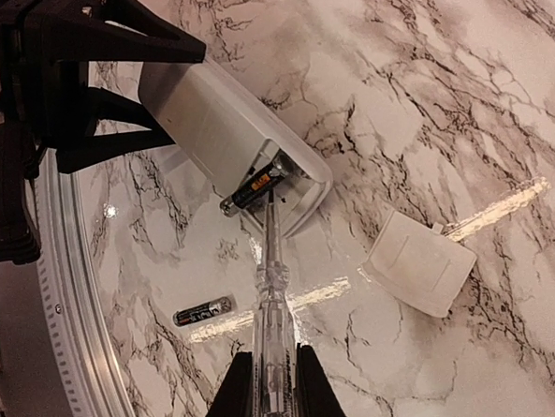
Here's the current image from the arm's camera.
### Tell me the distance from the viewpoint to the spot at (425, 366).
around 136 mm

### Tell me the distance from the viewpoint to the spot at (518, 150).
around 128 mm

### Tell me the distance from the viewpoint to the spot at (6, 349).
around 359 mm

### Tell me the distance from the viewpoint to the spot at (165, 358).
around 206 mm

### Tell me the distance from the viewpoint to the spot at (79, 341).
around 256 mm

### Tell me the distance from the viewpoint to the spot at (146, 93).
around 175 mm

